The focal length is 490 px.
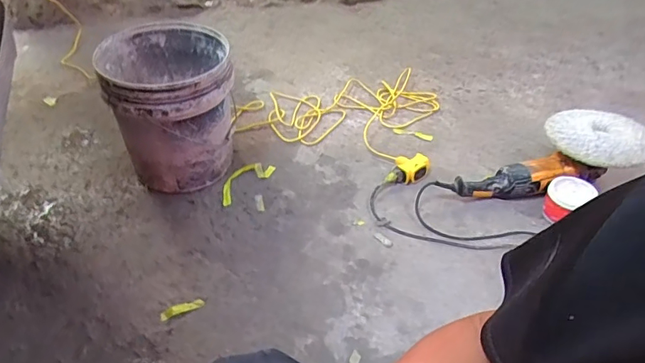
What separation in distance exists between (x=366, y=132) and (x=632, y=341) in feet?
3.739

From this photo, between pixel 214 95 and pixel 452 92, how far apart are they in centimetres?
84.3

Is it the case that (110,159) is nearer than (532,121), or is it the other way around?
(110,159)

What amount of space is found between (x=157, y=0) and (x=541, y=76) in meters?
1.382

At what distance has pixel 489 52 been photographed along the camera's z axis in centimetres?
173.1

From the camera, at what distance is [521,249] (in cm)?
39.1

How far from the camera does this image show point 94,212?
3.680 feet

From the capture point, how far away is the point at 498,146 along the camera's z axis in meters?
1.343

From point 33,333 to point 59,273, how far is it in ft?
0.434

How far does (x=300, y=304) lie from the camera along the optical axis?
3.230ft

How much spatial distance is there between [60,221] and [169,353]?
435 mm

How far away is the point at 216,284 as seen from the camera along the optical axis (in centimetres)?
100.6

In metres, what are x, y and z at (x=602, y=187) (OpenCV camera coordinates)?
(0.660, 0.014, 1.143)

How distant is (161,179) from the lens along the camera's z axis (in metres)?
1.154

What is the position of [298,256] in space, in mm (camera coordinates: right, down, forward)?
(-52, 166, 1071)

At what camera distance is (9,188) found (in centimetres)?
116.9

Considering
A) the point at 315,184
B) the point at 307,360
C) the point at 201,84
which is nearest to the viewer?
the point at 307,360

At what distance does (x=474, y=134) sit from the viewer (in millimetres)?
1390

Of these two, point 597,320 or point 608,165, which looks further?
point 608,165

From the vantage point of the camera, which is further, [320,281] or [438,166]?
[438,166]

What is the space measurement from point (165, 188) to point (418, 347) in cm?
90.9

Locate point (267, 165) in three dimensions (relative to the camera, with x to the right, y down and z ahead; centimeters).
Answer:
(-14.2, -4.1, 125.5)

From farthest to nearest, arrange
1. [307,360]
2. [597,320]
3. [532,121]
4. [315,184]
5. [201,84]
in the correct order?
[532,121] → [315,184] → [201,84] → [307,360] → [597,320]
